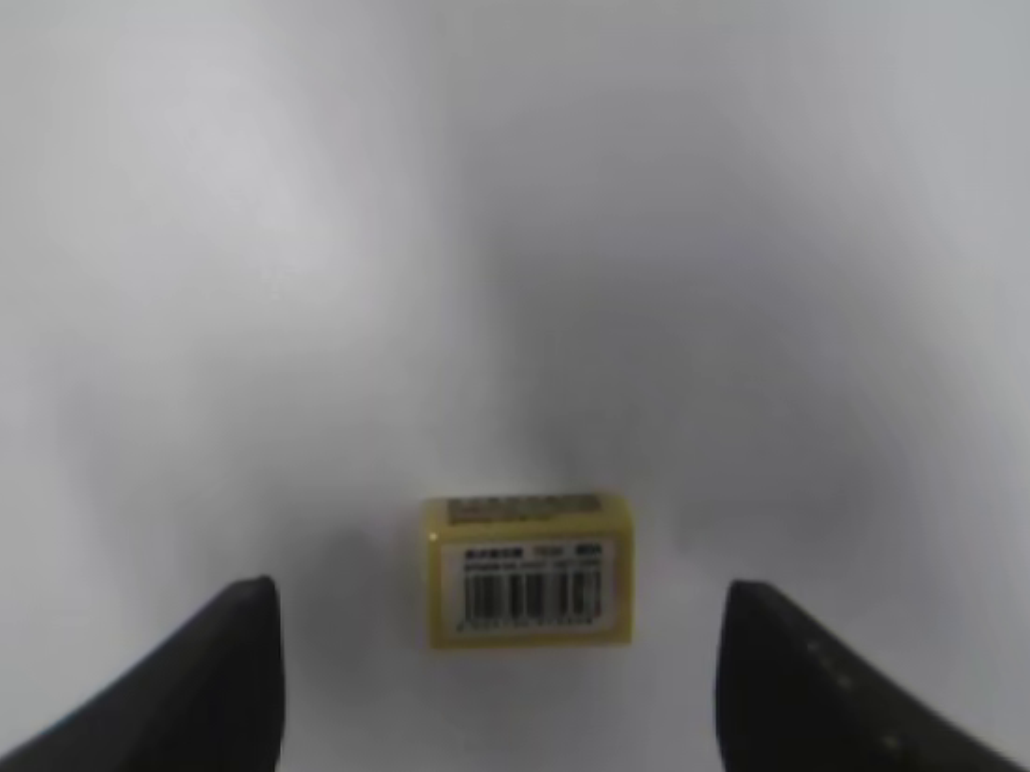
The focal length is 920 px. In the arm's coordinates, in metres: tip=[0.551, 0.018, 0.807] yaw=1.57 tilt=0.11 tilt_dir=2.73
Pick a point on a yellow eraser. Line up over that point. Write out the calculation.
Yellow eraser: pixel (526, 571)
Spot straight below the gripper: (491, 596)
Gap right in the picture ≈ 0.005 m
Gap up in the picture ≈ 0.004 m
Picture right, in the arm's axes = (cos(yaw), sin(yaw)) = (cos(1.57), sin(1.57)) = (0.001, 1.000)
Picture up, in the arm's axes = (-sin(yaw), cos(yaw)) = (-1.000, 0.001)
Move = gap right * picture right + gap up * picture up = 0.005 * (0.001, 1.000) + 0.004 * (-1.000, 0.001) = (-0.004, 0.005) m
New position = tip + move = (0.551, 0.018) + (-0.004, 0.005) = (0.547, 0.023) m
Length of the move = sqrt((-0.004)^2 + 0.005^2) = 0.006 m
Lined up before moving (within 0.02 m)? 0.006 < 0.02, so yes
